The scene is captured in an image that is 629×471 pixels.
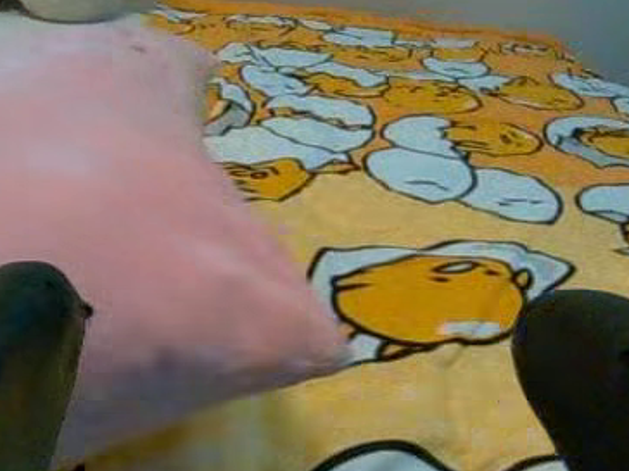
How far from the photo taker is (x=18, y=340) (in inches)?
3.04

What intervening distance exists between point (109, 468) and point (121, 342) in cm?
13.7

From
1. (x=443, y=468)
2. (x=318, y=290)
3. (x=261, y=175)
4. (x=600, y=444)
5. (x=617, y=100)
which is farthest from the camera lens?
(x=617, y=100)

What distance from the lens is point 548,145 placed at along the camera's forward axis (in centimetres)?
86.2

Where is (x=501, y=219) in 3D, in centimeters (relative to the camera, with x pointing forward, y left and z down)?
(64.3, -16.4, -1.3)

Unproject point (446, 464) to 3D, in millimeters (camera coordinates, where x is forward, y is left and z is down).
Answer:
(367, -67, 118)

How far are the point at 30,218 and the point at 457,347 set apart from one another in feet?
0.97

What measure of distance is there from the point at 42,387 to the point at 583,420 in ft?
0.22

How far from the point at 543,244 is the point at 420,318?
180 millimetres

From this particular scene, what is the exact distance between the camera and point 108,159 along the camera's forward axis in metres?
0.26

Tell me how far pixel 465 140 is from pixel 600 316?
77.1cm

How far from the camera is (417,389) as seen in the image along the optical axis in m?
0.41

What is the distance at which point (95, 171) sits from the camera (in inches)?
9.75

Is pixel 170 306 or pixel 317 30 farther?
pixel 317 30

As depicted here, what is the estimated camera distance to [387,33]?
4.518ft

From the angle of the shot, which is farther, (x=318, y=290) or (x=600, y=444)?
(x=318, y=290)

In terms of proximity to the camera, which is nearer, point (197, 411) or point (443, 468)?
point (197, 411)

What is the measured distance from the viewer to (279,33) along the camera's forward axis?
1.26m

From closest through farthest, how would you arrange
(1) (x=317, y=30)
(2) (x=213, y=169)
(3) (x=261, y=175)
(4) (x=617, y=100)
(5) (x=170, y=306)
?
1. (5) (x=170, y=306)
2. (2) (x=213, y=169)
3. (3) (x=261, y=175)
4. (4) (x=617, y=100)
5. (1) (x=317, y=30)

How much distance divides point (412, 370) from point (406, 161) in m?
0.38

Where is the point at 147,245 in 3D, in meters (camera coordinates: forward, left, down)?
(0.229, 0.055, 0.004)

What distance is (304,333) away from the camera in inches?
9.11

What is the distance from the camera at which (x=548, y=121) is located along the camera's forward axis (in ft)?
3.12
